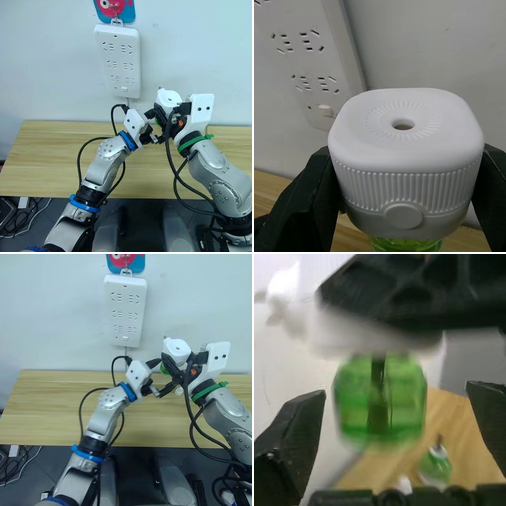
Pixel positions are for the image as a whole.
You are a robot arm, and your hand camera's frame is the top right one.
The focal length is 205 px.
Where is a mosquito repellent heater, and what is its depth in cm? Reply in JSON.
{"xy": [404, 157], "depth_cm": 6.1}
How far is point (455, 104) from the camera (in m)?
0.09
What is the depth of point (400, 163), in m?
0.06
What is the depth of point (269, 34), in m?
0.20
